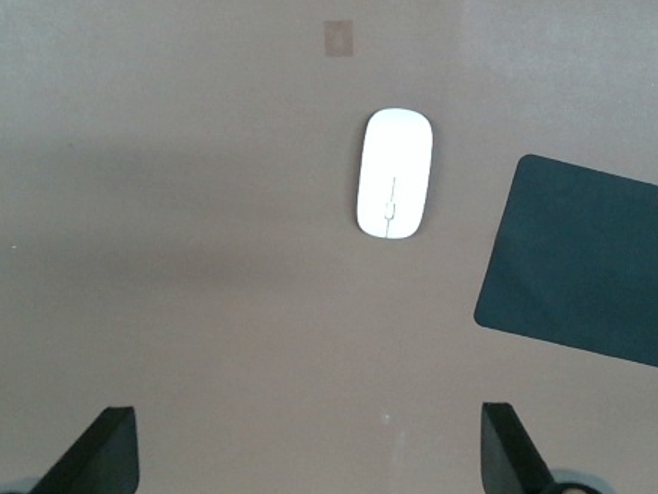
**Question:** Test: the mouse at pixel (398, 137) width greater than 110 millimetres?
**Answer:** No.

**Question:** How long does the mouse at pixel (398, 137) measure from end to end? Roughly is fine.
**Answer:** 111 millimetres.

